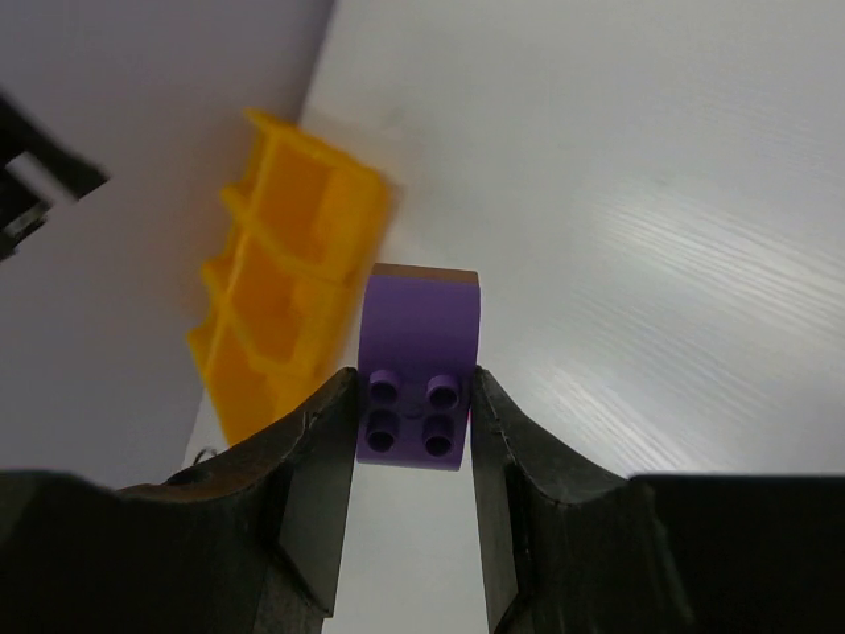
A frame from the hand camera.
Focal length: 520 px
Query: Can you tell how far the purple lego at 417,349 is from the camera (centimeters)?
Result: about 13.7 centimeters
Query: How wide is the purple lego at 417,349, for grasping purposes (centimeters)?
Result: about 3.1 centimeters
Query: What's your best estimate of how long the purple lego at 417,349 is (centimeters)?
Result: about 5.8 centimeters
